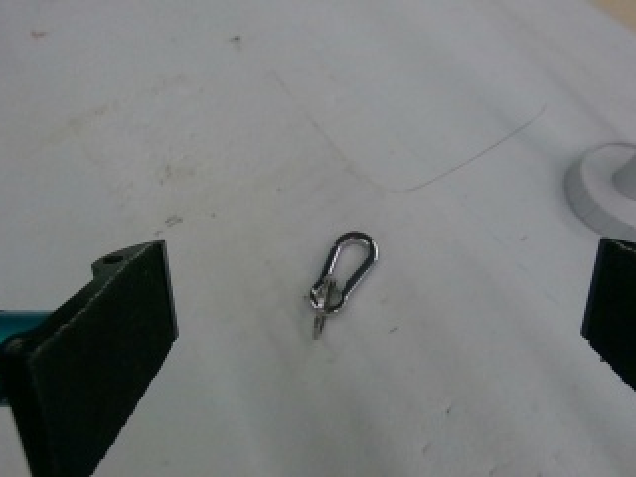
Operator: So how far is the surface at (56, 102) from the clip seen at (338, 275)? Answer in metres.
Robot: approximately 0.209 m
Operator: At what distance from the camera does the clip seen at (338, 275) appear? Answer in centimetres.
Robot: approximately 21.6 cm
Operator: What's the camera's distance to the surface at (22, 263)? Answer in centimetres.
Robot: approximately 22.1 cm
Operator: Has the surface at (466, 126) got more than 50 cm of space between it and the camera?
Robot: no
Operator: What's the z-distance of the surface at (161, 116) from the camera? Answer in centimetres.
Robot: approximately 26.5 cm
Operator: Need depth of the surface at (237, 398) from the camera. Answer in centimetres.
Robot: approximately 19.1 cm
